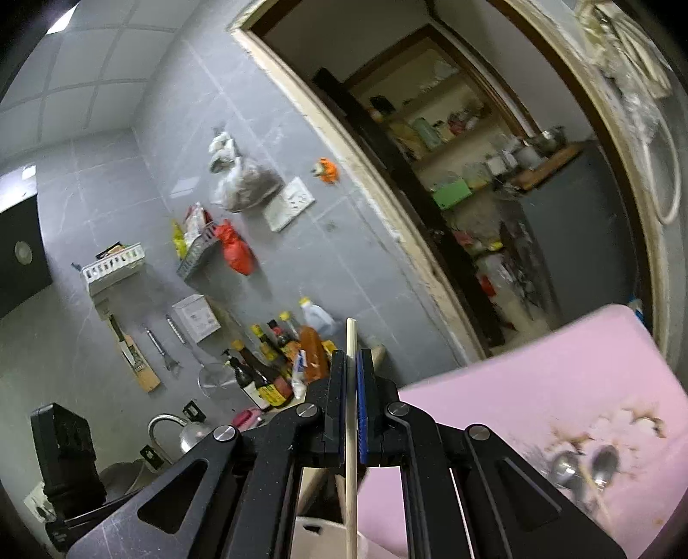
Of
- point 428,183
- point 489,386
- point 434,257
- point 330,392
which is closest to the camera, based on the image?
point 330,392

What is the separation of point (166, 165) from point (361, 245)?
3.089 ft

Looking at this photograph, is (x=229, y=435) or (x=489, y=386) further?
(x=489, y=386)

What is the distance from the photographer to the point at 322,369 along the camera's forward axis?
0.75 metres

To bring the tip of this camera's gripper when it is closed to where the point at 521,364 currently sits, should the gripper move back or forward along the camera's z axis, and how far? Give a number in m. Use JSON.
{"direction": "forward", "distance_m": 0.214}

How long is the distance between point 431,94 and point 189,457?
207.6 centimetres

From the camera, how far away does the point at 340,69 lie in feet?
4.77

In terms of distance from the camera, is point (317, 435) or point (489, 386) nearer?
point (317, 435)

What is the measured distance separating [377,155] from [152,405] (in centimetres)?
156.7

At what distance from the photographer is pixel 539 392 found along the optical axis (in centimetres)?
28.5

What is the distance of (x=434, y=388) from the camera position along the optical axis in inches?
16.63

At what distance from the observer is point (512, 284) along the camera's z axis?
4.449 ft

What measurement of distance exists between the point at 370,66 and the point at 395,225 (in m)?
1.61

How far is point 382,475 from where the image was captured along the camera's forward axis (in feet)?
1.11

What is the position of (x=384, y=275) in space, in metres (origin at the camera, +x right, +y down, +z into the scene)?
(0.105, -0.040, 0.705)

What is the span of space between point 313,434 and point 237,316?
3.418 feet

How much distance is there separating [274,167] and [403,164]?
2.955ft

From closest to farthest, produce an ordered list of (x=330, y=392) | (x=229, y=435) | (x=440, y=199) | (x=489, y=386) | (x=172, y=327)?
1. (x=229, y=435)
2. (x=330, y=392)
3. (x=489, y=386)
4. (x=172, y=327)
5. (x=440, y=199)

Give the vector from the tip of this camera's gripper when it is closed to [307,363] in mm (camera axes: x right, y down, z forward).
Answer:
(-113, 180, 629)

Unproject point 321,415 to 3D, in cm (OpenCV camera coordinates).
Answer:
(-0.8, 4.2, 8.2)

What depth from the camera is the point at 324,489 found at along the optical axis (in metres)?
0.42

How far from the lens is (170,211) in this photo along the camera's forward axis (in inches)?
37.45

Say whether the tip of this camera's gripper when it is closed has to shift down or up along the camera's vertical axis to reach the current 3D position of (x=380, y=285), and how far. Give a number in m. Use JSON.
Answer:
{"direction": "up", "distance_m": 0.050}

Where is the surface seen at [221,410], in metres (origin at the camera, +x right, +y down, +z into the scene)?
(-0.453, 0.436, 0.817)

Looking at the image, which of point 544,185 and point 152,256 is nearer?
point 544,185

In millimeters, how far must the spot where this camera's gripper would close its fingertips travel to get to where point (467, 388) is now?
344

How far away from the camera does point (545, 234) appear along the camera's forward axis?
75.5 centimetres
